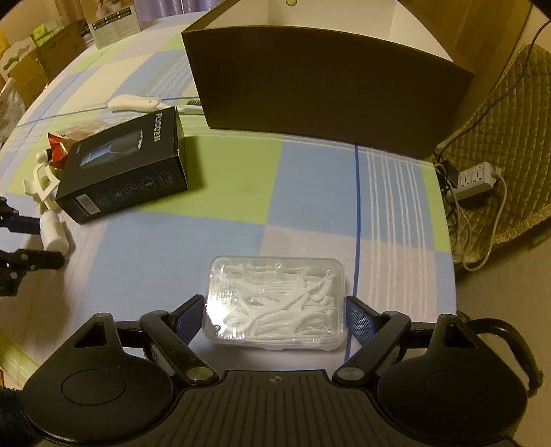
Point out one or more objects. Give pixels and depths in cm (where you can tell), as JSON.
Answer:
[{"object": "brown carton", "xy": [327, 103], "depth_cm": 20.6}, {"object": "clear floss-pick case", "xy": [277, 301]}, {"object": "black shaver box", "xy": [124, 165], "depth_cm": 18.2}]

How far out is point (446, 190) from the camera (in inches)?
19.52

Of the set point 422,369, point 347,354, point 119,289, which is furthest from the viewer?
point 119,289

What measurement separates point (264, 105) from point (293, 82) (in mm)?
39

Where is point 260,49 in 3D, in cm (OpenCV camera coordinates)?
(-1.1, -14.9, 16.3)

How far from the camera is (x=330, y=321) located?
0.12 m

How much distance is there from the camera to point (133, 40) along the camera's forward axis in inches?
16.68

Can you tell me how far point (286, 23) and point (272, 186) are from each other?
41.1 centimetres

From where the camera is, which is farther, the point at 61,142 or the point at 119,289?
the point at 61,142

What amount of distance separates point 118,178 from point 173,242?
73 mm

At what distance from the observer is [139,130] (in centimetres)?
20.0

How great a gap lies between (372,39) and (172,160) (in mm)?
181

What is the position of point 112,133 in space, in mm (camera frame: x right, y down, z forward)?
(-158, -102, 201)

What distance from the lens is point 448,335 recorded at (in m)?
0.07

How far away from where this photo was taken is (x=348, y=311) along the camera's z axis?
0.408 feet

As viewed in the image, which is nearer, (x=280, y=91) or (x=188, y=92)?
(x=280, y=91)

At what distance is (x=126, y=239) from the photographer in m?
0.20

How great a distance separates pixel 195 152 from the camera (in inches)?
9.60
